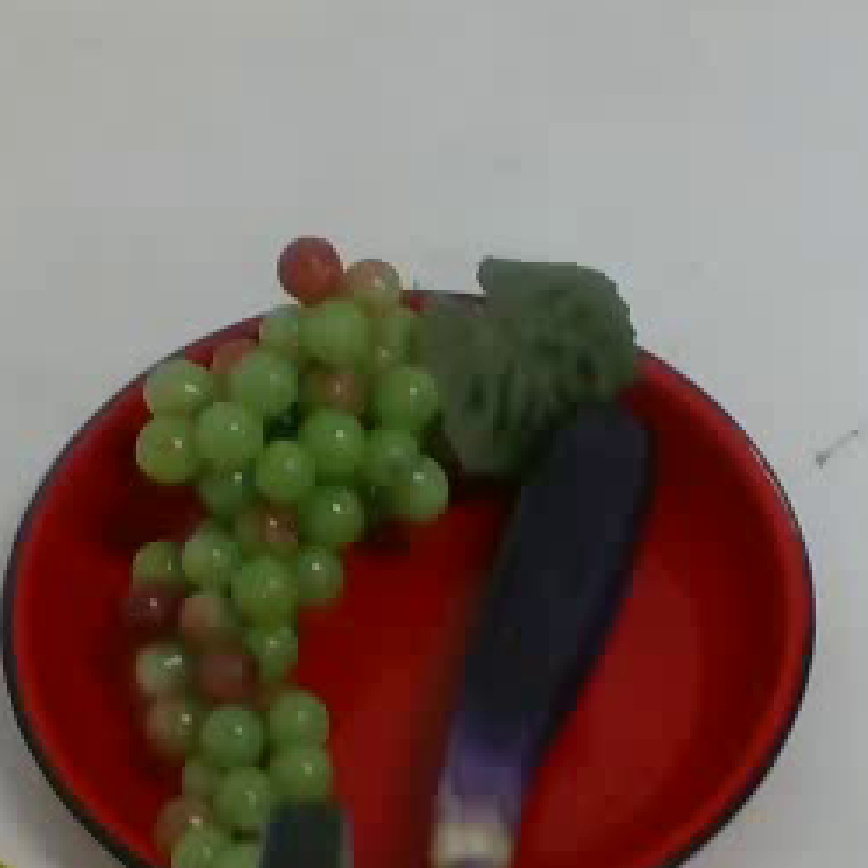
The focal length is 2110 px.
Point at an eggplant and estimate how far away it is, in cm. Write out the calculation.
Position in the image: (579, 512)
Edge pixels: (472, 646), (582, 681)
Apparent size = √((582 - 472)² + (681 - 646)²) = 115 px
Physical size ≈ 3.4 cm
Depth = focal length × physical size / apparent size = 2110 × 3.4 / 115 = 62.4 cm
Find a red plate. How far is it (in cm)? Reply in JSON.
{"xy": [680, 722], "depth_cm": 64.2}
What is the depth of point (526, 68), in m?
0.856
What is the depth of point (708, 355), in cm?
75.7
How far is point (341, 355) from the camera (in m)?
0.633
